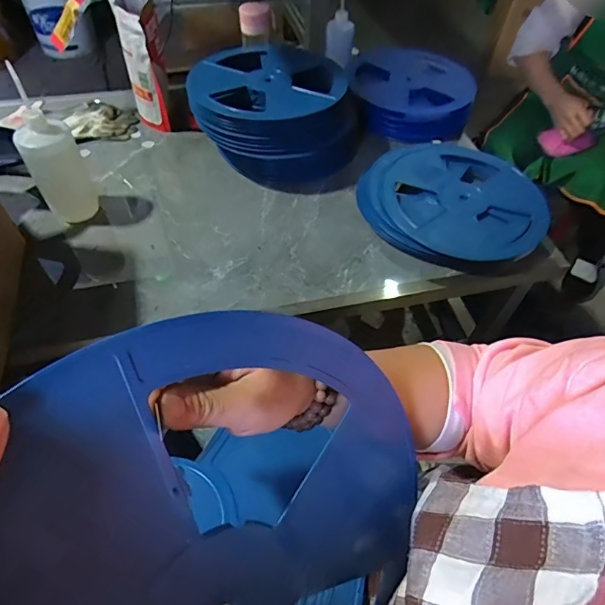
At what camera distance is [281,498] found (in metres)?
0.377

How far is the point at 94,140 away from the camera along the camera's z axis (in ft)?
3.398

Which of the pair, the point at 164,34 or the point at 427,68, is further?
the point at 164,34

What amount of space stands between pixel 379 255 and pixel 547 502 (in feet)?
2.137

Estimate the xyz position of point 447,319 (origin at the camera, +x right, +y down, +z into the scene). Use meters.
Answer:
(0.444, 0.053, 1.366)

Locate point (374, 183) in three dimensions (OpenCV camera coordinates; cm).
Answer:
(14.8, -24.5, 91.6)

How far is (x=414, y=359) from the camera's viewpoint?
1.221 feet

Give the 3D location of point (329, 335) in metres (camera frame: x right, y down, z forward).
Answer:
(0.016, 0.019, 0.260)

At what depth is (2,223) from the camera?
72.3 centimetres

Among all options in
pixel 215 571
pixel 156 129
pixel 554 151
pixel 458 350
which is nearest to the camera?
pixel 215 571

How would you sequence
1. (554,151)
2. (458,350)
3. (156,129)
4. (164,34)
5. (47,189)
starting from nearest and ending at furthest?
(458,350) < (47,189) < (156,129) < (554,151) < (164,34)

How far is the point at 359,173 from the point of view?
3.390ft

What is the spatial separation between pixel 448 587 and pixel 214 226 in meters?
0.741

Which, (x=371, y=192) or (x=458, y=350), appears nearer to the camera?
(x=458, y=350)

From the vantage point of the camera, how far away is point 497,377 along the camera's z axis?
1.093ft

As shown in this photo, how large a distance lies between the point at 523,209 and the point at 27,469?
3.095 feet

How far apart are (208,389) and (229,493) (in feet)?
0.563

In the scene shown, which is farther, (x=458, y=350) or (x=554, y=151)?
(x=554, y=151)

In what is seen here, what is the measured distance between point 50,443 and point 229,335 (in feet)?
0.290

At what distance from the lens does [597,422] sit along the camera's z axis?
23.2 cm

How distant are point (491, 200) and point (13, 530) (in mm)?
921

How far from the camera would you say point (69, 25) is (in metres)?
0.940

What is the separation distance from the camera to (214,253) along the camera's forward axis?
0.823 m
